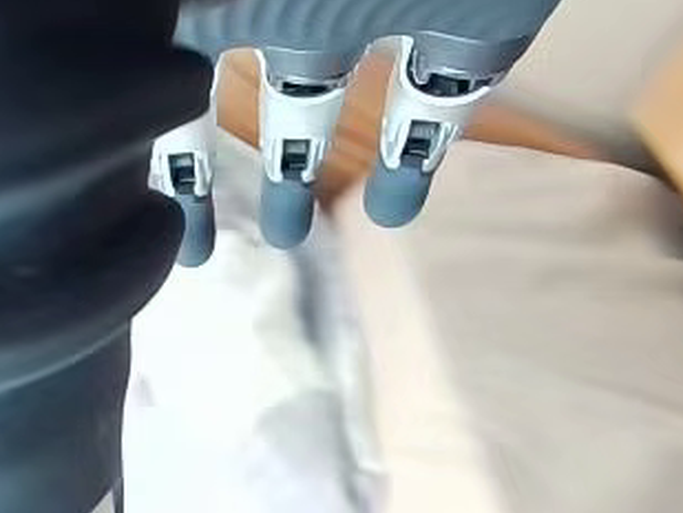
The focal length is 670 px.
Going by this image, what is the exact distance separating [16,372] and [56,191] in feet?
0.05

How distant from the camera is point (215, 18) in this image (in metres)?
0.08

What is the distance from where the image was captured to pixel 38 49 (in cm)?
4.5

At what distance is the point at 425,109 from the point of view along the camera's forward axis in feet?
0.48

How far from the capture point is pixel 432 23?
0.10 metres

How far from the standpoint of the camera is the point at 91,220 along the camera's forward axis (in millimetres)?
55

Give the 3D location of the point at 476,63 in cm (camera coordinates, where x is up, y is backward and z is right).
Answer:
(3.0, -11.5, 2.0)

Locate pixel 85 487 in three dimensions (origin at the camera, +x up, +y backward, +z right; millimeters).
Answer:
(-24, -64, -26)

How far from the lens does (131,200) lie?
0.200 ft

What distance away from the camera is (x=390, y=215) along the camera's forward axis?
7.62 inches

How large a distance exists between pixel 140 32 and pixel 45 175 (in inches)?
0.56

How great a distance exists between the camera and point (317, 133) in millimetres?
172

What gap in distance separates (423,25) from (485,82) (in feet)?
0.12

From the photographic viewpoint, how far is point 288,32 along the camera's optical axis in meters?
0.09

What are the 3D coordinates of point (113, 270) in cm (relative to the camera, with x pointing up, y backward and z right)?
(-0.1, -5.8, -2.0)

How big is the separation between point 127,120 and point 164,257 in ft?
0.05
